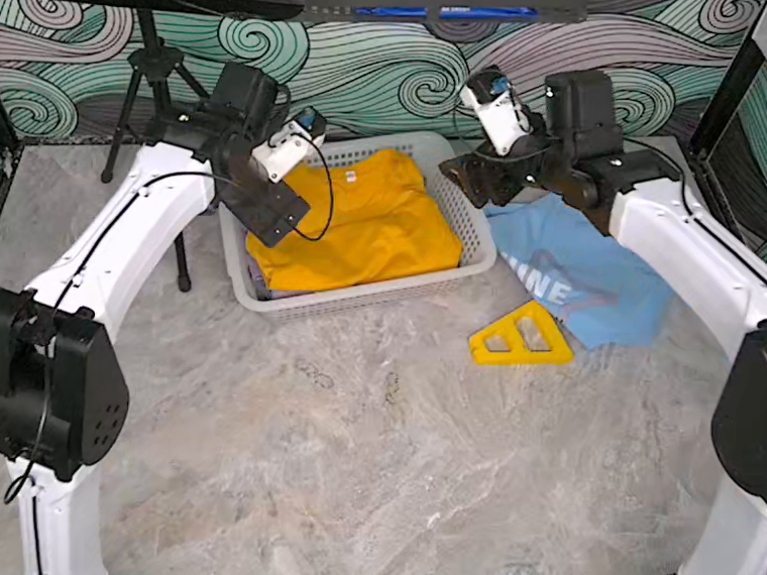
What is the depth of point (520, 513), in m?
0.853
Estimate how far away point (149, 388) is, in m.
0.951
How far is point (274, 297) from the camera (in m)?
0.959
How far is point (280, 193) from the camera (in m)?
0.807
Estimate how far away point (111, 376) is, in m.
0.526
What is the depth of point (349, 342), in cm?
99.3
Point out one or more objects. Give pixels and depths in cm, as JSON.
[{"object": "yellow triangle ruler", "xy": [527, 333], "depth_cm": 100.3}]
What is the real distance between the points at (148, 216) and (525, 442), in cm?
57.9
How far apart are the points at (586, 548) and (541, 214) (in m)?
0.472
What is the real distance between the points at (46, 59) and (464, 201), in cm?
68.7
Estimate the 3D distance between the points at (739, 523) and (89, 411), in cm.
49.9
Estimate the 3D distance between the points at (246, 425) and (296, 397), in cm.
7.3
